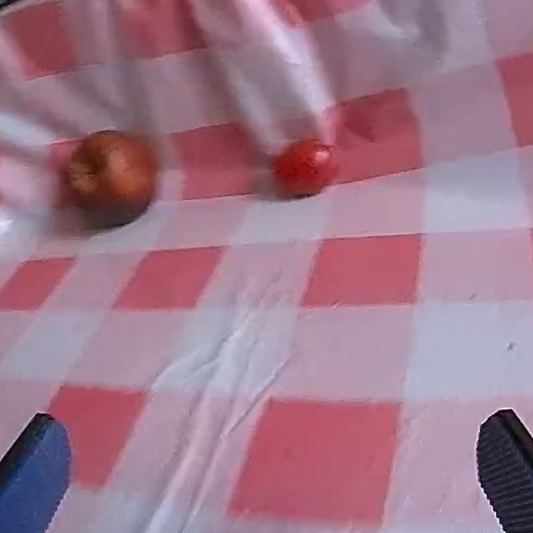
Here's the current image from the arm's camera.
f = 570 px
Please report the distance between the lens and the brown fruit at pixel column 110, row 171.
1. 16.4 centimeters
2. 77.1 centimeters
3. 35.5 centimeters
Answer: 3
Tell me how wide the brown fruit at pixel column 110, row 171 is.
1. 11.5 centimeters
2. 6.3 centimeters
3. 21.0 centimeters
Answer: 2
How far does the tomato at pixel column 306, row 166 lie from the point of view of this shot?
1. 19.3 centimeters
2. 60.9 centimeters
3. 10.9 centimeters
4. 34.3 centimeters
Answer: 4
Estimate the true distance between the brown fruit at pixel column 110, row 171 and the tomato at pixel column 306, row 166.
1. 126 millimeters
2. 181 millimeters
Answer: 1
